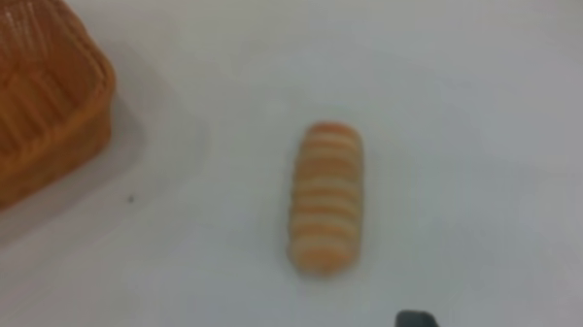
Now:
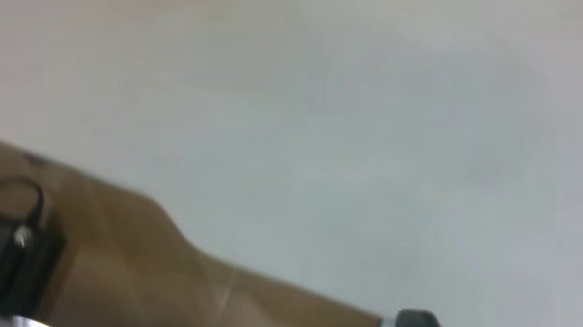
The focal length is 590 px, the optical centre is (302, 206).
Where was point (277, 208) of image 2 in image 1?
out of view
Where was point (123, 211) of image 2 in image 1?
out of view
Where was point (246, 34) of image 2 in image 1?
[205, 325]
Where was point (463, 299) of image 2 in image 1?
out of view
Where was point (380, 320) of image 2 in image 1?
out of view
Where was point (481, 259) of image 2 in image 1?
out of view
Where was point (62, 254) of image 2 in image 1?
out of view
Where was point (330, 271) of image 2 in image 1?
out of view
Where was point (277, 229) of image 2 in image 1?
out of view
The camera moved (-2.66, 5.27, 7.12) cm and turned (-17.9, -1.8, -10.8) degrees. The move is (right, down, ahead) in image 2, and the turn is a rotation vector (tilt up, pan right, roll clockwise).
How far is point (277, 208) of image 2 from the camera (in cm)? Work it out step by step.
Same point in image 1: out of view, so can't triangulate
Estimated depth ≈ 40.0 cm
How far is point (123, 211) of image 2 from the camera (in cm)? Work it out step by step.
Same point in image 1: out of view, so can't triangulate
Estimated depth ≈ 40.3 cm
